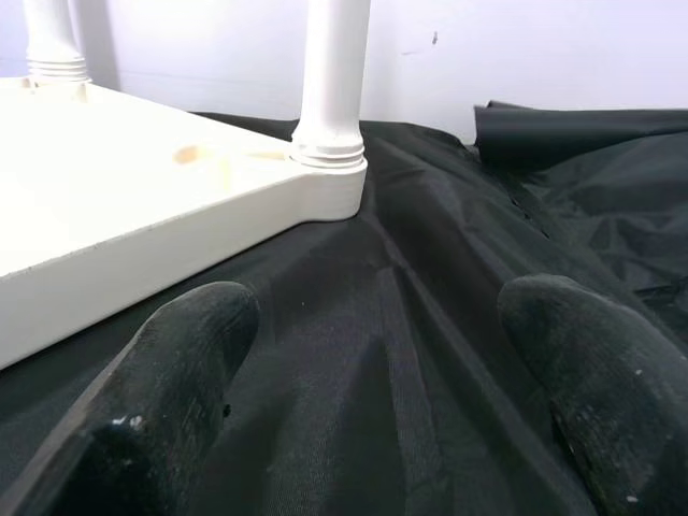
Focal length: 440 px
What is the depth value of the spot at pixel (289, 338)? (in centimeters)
around 18.7 cm

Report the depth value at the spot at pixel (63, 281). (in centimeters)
around 16.7 cm

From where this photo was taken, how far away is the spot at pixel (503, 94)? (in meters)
around 0.421 m

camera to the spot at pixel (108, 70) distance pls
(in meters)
around 0.427 m

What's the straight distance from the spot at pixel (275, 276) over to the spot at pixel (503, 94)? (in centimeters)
around 31.9 cm

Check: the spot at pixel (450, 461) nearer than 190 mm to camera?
yep

